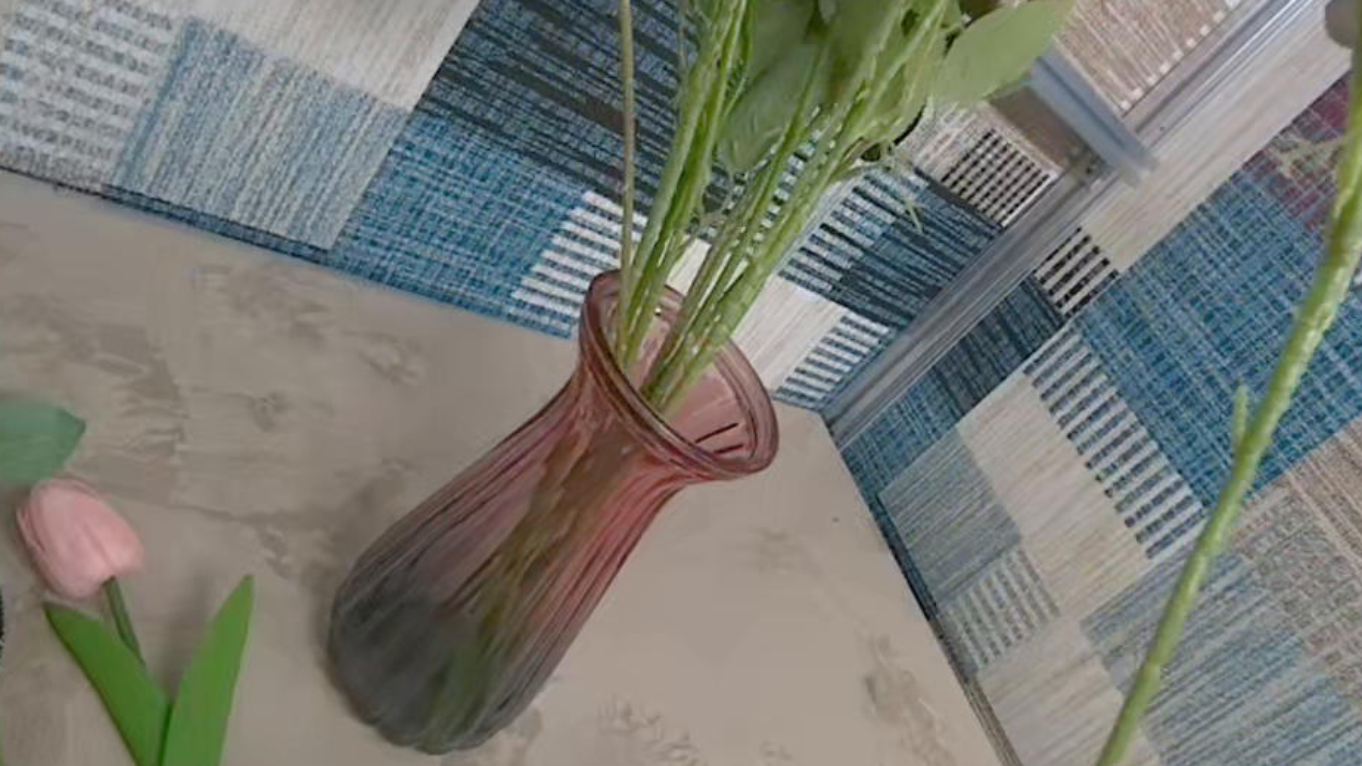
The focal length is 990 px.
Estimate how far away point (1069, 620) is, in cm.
86.3
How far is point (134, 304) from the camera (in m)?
0.505
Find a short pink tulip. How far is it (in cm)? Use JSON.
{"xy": [84, 547], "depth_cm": 38.2}
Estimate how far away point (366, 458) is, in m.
0.547
